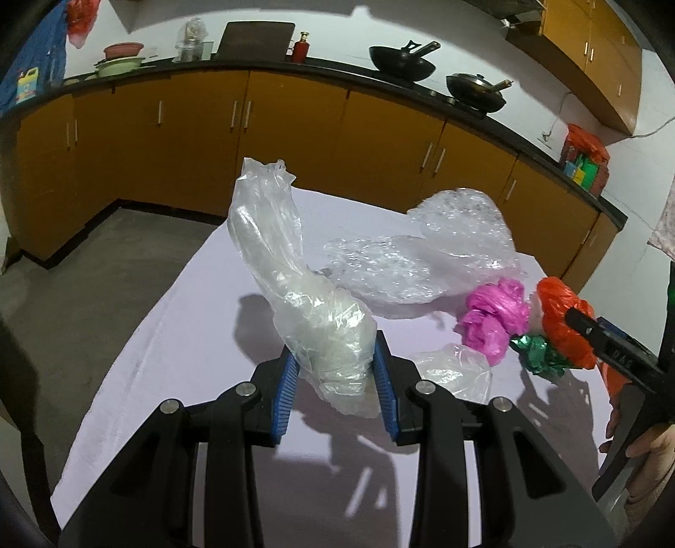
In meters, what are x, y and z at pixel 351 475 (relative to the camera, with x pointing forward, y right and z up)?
(0.123, 0.009, -0.123)

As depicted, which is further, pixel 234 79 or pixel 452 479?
pixel 234 79

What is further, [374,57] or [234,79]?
[374,57]

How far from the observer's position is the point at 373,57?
84.7 centimetres

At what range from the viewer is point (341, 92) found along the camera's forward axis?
76.6 centimetres

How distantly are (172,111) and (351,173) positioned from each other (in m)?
0.826

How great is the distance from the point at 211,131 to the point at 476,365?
3.671ft

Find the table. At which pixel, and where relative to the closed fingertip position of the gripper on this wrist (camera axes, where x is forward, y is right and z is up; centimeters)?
[176, 337], offset (3.3, -11.9, -1.2)

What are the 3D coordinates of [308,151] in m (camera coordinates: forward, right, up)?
(0.913, -0.110, 0.470)

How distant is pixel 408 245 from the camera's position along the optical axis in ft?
0.751

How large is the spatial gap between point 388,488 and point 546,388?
220 mm

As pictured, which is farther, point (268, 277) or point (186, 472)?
point (268, 277)

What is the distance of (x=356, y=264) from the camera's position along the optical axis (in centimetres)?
22.3

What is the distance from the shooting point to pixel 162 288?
32.16 inches

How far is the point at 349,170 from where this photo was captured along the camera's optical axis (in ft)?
3.146

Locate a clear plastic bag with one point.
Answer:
(304,304)

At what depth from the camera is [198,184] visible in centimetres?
98.9

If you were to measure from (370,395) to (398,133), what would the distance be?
38.19 inches

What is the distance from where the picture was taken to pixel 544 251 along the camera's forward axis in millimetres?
1109
